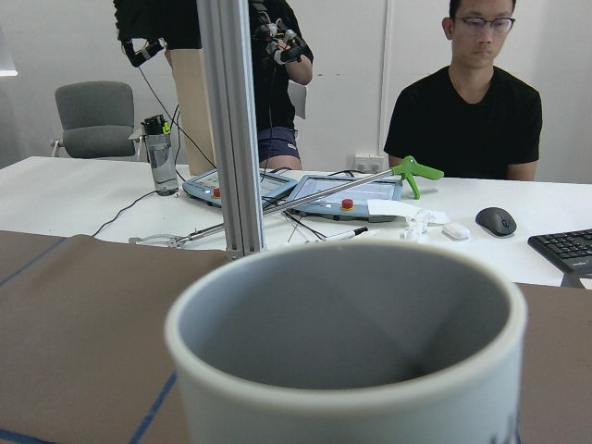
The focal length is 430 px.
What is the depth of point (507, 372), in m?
0.088
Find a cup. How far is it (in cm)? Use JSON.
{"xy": [368, 341], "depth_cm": 14.0}
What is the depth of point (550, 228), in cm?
101.6
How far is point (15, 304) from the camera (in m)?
0.679
